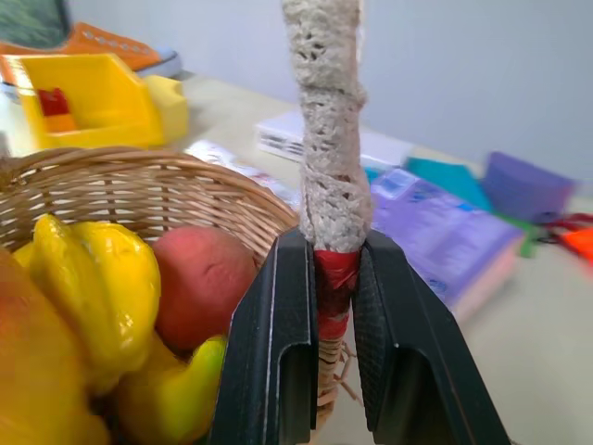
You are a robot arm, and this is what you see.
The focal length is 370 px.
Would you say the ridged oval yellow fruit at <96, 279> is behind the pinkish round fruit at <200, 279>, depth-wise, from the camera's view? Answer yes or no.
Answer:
no
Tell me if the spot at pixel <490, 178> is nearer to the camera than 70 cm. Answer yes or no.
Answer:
yes
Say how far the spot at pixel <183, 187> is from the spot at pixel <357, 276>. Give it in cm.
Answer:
In the real scene, the spot at pixel <183, 187> and the spot at pixel <357, 276> are separated by 18 cm, point to point.
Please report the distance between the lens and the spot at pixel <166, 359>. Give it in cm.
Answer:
From the lens, the spot at pixel <166, 359> is about 17 cm away.
